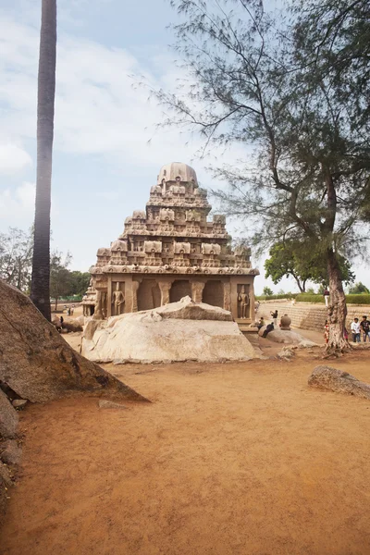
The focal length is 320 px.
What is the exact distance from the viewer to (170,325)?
30.6 feet

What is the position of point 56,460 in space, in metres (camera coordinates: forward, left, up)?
(2.59, 1.03, -1.47)

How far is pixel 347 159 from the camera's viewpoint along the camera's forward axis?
8.94 m

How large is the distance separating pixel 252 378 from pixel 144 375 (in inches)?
84.3

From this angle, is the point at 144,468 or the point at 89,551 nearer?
the point at 89,551

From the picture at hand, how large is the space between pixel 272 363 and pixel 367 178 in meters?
5.50

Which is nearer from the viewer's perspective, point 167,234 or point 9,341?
point 9,341

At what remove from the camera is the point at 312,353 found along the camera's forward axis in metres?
10.2

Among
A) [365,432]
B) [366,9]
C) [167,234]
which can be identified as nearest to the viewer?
[365,432]

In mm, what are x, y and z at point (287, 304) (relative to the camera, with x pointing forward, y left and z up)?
(32094, -10238, -2733)

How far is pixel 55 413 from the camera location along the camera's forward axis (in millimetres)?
3467

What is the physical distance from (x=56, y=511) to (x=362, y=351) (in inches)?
413

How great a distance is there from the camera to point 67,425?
321cm

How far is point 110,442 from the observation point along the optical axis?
291cm

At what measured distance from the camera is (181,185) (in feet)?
69.0

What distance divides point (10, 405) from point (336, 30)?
286 inches

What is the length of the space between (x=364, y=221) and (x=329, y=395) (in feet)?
21.1

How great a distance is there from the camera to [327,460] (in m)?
2.63

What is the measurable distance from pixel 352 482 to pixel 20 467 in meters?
2.48

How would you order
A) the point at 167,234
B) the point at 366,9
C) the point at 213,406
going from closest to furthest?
1. the point at 213,406
2. the point at 366,9
3. the point at 167,234

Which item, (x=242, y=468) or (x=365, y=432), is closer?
(x=242, y=468)

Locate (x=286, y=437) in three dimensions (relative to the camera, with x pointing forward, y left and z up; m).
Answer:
(3.08, -0.97, -1.54)

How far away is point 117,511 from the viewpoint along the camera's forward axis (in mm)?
2027
